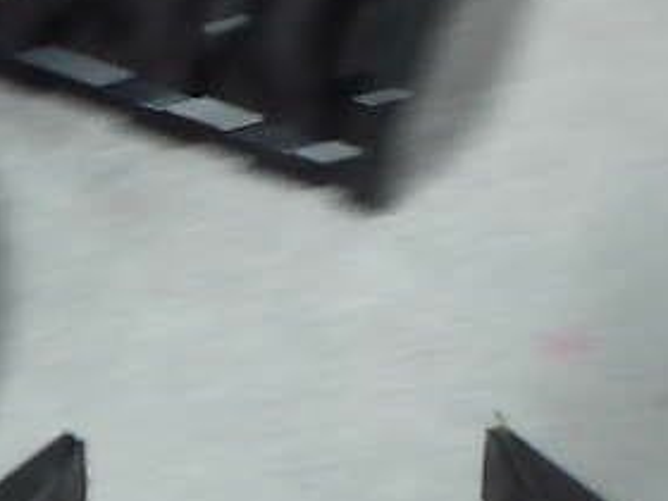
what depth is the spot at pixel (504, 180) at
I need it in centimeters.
37
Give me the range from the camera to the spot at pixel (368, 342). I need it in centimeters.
34
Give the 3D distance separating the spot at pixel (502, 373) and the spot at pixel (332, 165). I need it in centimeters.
8
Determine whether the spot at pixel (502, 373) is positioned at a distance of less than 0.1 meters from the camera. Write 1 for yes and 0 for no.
0
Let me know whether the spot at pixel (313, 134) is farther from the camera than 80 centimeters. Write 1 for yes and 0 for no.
0
